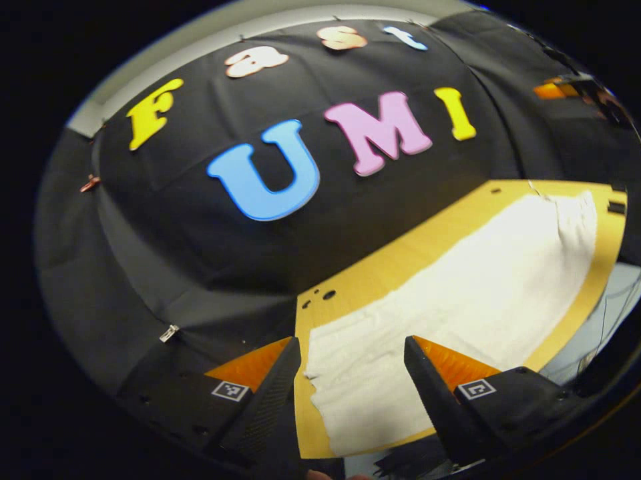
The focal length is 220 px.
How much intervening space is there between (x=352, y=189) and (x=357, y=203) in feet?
0.196

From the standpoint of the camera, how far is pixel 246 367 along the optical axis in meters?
0.095

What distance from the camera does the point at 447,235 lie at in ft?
2.100

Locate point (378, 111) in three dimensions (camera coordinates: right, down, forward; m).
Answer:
(0.175, -0.494, 0.579)

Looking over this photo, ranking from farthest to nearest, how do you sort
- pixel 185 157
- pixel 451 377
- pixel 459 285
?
pixel 185 157
pixel 459 285
pixel 451 377

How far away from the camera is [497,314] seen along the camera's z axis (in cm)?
26.9

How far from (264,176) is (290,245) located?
0.922ft

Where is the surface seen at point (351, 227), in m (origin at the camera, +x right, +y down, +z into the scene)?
(0.110, -0.053, 0.751)

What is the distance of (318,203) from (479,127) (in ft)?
2.859

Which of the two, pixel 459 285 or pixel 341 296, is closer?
pixel 459 285

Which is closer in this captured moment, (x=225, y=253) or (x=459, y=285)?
(x=459, y=285)

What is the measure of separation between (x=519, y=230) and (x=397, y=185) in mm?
458

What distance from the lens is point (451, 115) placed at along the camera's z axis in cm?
63.0

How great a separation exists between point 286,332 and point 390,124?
0.940 meters

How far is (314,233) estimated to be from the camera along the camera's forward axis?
2.411ft

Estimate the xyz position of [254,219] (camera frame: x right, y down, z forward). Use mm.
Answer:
(-206, -74, 643)

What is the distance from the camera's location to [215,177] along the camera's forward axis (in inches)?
22.65

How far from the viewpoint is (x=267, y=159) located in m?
0.584

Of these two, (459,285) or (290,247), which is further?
(290,247)

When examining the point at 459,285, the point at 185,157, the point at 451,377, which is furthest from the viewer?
the point at 185,157

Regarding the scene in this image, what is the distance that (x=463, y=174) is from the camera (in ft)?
2.410

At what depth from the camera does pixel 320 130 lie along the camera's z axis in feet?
1.917

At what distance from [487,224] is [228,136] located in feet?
2.861
